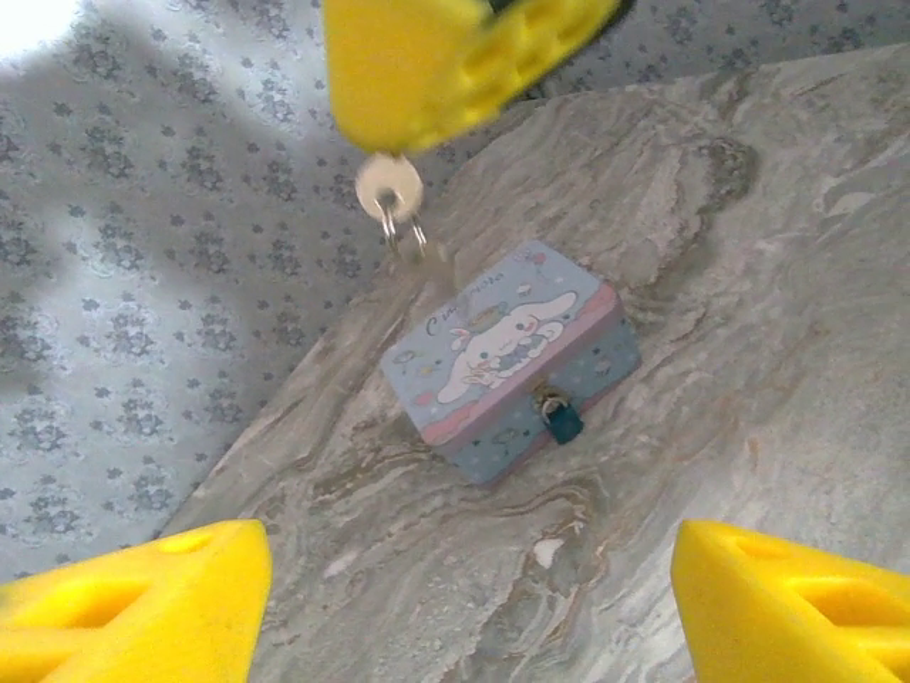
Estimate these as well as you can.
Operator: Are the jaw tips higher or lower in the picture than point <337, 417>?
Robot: lower
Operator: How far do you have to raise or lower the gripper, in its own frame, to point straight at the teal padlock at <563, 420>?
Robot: down 0.159 metres
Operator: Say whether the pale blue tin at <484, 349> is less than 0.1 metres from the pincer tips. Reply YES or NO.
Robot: NO
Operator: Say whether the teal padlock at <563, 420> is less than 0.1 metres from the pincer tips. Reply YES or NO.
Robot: NO
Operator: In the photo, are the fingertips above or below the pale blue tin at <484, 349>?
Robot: below
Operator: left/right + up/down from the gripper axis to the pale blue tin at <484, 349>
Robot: right 0.012 metres, then down 0.116 metres
